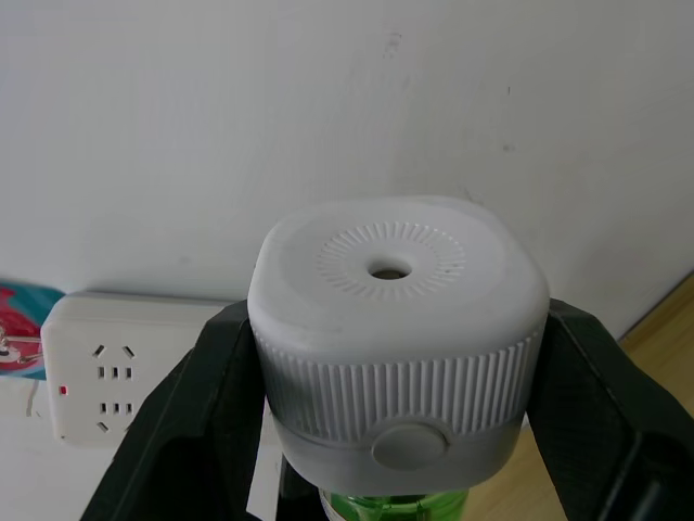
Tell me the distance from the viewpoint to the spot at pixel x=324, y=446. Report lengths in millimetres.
77 mm
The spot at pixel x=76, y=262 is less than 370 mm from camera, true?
yes
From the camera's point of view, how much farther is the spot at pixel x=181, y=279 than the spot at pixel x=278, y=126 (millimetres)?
33 mm
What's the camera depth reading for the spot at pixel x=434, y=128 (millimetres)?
200 mm
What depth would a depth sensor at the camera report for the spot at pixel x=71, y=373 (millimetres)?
210 mm
